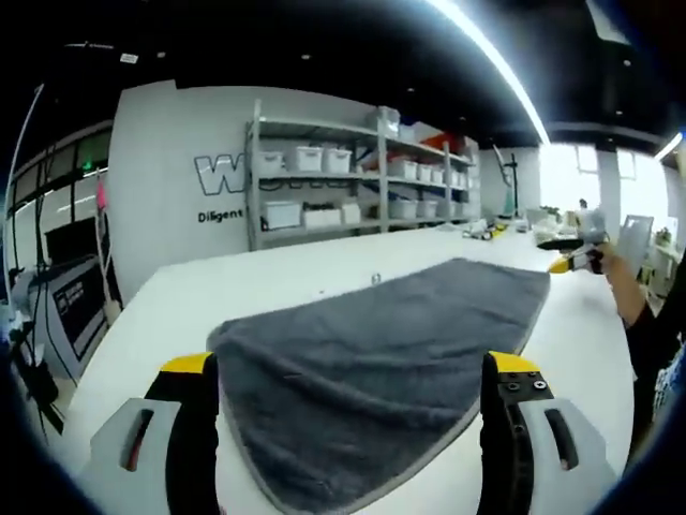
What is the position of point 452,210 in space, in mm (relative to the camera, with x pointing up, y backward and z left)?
(860, -3888, -1988)

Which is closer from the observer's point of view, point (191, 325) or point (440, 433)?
point (440, 433)

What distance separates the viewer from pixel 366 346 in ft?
0.908

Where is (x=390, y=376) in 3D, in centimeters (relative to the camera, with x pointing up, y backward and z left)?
(-12.8, -21.8, -4.7)

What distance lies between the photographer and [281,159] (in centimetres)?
208.9

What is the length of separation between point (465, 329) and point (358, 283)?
0.279 m

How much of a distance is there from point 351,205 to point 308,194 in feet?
1.860

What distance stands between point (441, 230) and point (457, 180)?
2.900m

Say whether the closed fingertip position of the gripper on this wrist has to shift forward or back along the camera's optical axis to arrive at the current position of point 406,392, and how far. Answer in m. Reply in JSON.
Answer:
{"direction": "forward", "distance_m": 0.066}

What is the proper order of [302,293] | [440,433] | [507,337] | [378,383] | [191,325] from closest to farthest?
[440,433]
[378,383]
[507,337]
[191,325]
[302,293]

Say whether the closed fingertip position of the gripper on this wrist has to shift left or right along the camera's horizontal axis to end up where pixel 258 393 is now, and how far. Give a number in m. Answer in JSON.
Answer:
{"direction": "left", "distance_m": 0.088}

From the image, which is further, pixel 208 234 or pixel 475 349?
pixel 208 234

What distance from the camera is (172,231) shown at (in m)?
1.914

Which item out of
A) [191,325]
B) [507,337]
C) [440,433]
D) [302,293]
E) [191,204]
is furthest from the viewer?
[191,204]

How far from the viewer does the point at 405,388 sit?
19.6cm

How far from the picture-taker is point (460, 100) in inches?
108.48

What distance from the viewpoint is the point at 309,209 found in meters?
2.838

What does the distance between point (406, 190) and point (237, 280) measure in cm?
373.2

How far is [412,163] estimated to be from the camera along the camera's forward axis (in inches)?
116.94

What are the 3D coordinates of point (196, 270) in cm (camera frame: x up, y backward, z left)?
(-4.8, -65.7, 51.3)

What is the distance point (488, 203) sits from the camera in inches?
195.46

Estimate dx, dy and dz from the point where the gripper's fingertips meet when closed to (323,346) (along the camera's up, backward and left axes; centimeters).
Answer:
(-6.5, -15.5, 2.8)

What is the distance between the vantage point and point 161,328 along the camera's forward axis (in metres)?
0.291

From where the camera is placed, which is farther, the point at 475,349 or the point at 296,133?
the point at 296,133

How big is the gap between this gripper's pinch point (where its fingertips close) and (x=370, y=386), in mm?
116

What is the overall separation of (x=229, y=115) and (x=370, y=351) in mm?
2866

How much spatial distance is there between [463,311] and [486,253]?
1.762ft
